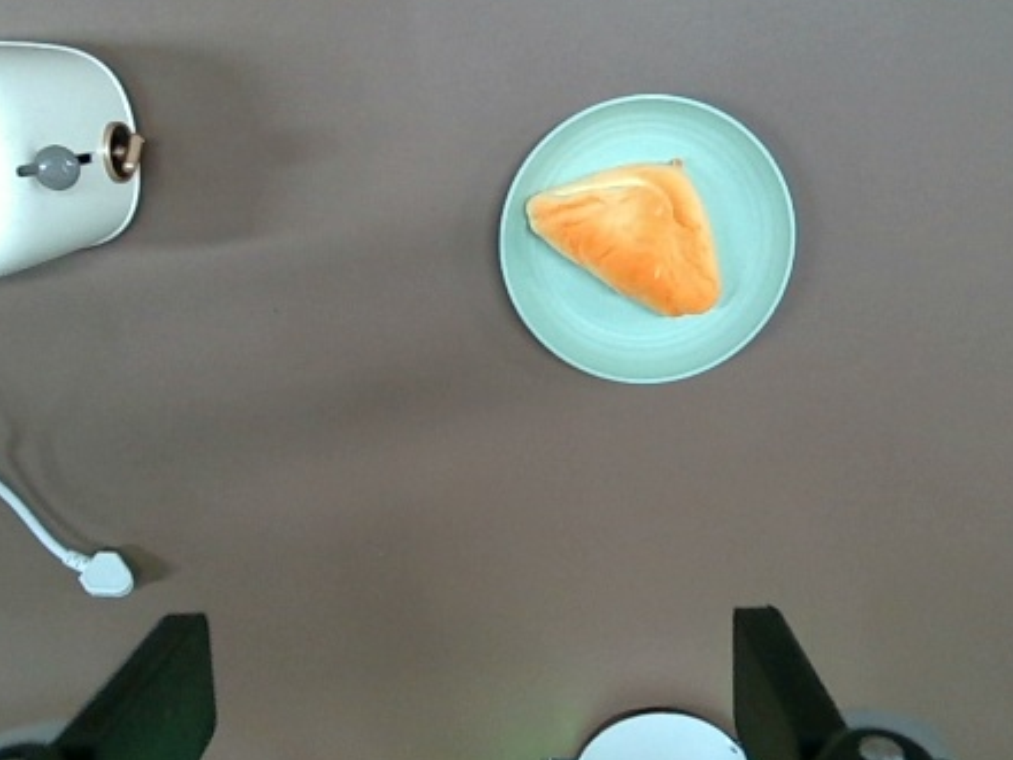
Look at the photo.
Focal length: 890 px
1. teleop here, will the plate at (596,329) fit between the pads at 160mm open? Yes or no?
No.
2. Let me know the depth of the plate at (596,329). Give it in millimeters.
The plate at (596,329) sits about 625mm away.
